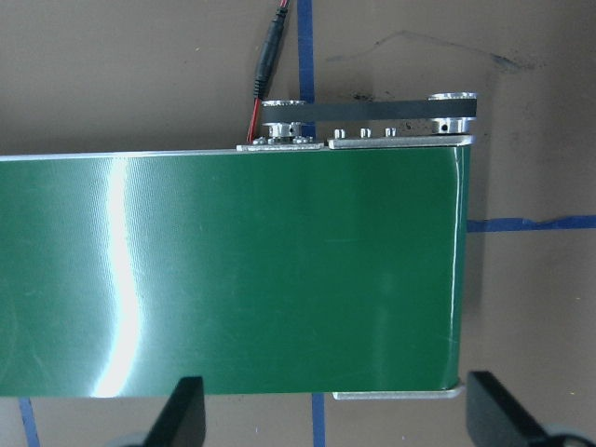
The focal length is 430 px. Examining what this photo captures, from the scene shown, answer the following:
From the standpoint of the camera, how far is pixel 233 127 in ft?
0.995

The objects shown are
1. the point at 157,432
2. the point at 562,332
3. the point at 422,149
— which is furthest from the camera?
the point at 562,332

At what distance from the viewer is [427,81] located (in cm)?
29.5

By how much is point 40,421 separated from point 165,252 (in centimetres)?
23.1

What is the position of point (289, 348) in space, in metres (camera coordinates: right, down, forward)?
(-0.008, 0.077, 0.262)

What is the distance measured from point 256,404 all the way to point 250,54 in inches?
10.65

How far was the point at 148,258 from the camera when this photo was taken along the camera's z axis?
0.254 m

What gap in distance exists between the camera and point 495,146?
0.997ft

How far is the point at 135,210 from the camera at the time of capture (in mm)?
248

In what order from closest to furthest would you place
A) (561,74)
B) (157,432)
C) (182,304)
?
(157,432) → (182,304) → (561,74)

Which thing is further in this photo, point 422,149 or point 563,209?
point 563,209

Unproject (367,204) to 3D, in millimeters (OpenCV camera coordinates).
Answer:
(37, -10, 242)

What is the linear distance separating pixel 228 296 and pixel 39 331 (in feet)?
0.397

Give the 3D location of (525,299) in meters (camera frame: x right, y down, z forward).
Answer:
(0.171, 0.058, 0.328)

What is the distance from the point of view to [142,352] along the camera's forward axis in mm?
266

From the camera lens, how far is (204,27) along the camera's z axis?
0.289 meters

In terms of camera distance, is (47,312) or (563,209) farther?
(563,209)

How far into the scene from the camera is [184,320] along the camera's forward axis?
26.1cm

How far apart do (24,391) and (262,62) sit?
26.2cm

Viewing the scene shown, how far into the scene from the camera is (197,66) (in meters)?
0.295

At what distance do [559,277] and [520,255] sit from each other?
3.6 centimetres

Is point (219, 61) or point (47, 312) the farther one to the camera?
point (219, 61)

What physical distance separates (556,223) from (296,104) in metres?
0.212
